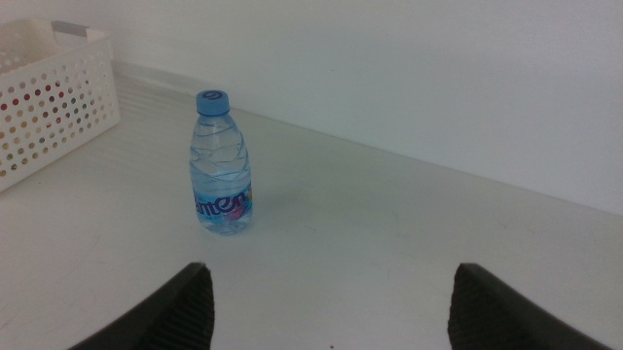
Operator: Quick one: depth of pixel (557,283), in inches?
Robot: 18.1
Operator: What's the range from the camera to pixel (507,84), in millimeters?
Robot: 537
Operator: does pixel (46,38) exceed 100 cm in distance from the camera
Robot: no
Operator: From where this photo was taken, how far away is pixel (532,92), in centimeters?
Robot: 52.9
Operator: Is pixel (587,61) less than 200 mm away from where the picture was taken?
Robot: no
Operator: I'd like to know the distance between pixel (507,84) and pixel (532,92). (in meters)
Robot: 0.030
